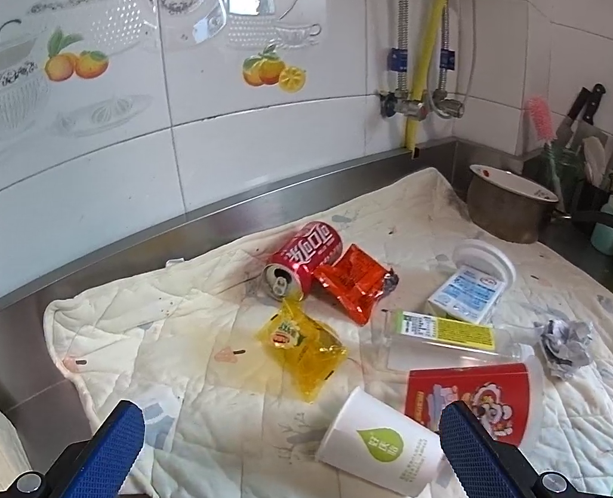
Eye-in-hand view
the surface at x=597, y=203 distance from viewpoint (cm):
62.9
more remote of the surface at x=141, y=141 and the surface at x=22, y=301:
surface at x=141, y=141
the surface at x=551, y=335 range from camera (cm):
34.3
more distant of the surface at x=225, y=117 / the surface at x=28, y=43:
surface at x=225, y=117
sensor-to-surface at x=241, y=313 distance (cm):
43.8
